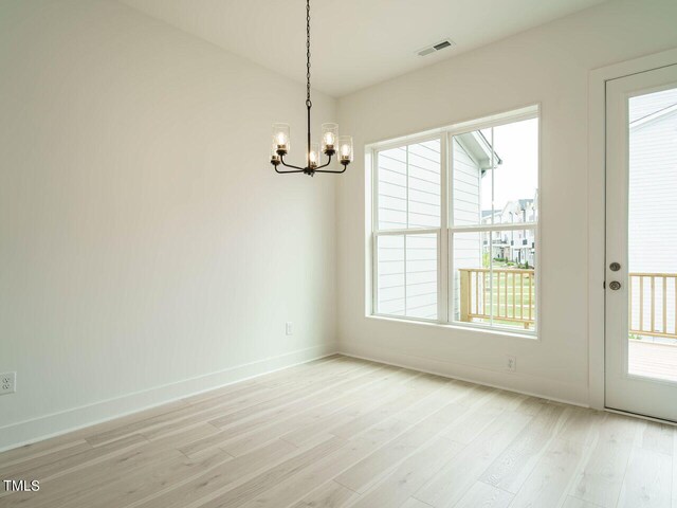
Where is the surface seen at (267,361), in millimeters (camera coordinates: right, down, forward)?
(-711, 1069, 3795)

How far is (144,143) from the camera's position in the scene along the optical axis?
296 cm

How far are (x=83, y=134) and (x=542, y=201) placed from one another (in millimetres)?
3478

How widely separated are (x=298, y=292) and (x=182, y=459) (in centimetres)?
213

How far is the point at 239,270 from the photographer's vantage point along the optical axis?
11.8 feet

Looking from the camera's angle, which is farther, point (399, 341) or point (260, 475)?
point (399, 341)

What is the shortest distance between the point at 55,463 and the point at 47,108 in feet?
7.20

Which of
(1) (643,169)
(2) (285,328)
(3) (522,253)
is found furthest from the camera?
(2) (285,328)

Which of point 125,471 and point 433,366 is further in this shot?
point 433,366

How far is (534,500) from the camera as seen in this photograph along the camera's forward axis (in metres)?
1.82

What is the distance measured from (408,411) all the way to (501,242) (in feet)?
5.59

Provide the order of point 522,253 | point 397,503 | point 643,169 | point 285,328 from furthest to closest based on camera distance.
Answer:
point 285,328, point 522,253, point 643,169, point 397,503

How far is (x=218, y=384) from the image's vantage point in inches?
134

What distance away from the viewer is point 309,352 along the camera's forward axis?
167 inches

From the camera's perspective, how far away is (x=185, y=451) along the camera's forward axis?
2.31 metres

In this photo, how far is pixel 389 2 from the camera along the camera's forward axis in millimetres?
2801

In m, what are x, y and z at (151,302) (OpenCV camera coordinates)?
(-1.47, 0.38, 3.00)

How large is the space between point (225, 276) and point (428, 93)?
2.63m

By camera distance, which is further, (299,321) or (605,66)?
(299,321)

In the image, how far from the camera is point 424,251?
399cm

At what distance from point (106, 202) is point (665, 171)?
3911 mm

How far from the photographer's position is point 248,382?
353 cm

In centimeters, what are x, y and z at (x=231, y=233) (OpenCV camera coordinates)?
(-99, -19, 352)
